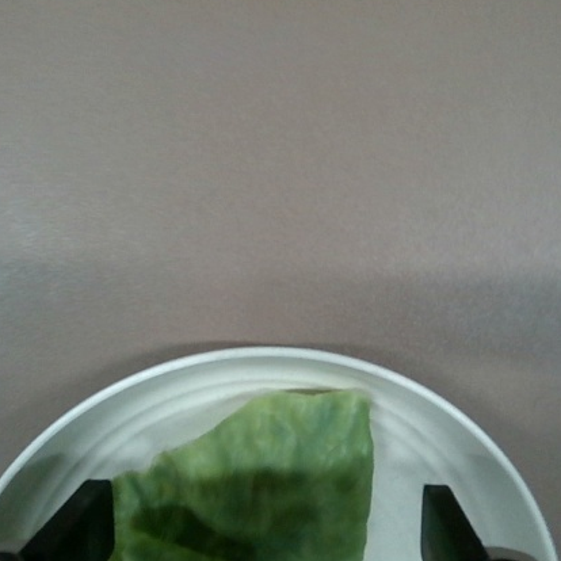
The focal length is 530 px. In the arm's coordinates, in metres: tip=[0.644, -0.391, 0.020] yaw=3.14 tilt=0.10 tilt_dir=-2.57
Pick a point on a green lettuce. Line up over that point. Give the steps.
Green lettuce: at (240, 529)
Going straight down, the gripper lands at: (267, 504)
Gap right in the picture: about -0.009 m
Gap up in the picture: about -0.008 m
Picture right, in the arm's axes = (cos(yaw), sin(yaw)) = (cos(3.14), sin(3.14)) = (-1.000, 0.002)
Picture up, in the arm's axes = (-sin(yaw), cos(yaw)) = (-0.002, -1.000)
Move = gap right * picture right + gap up * picture up = -0.009 * (-1.000, 0.002) + (-0.008) * (-0.002, -1.000) = (0.009, 0.008) m
New position = tip + move = (0.644, -0.391) + (0.009, 0.008) = (0.653, -0.383) m
Distance to move = sqrt(0.009^2 + 0.008^2) = 0.012 m
Lined up before the move (within 0.02 m)? 0.012 < 0.02, so yes
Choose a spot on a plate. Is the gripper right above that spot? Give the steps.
Plate: at (171, 403)
Going straight down, the gripper lands at: (267, 504)
Gap right in the picture: about -0.030 m
Gap up in the picture: about 0.033 m
Picture right, in the arm's axes = (cos(yaw), sin(yaw)) = (cos(3.14), sin(3.14)) = (-1.000, 0.002)
Picture up, in the arm's axes = (-sin(yaw), cos(yaw)) = (-0.002, -1.000)
Move = gap right * picture right + gap up * picture up = -0.030 * (-1.000, 0.002) + 0.033 * (-0.002, -1.000) = (0.030, -0.033) m
New position = tip + move = (0.644, -0.391) + (0.030, -0.033) = (0.674, -0.424) m
Distance to move = sqrt(0.030^2 + (-0.033)^2) = 0.045 m
Lined up (within 0.02 m)? 0.045 >= 0.02, so no
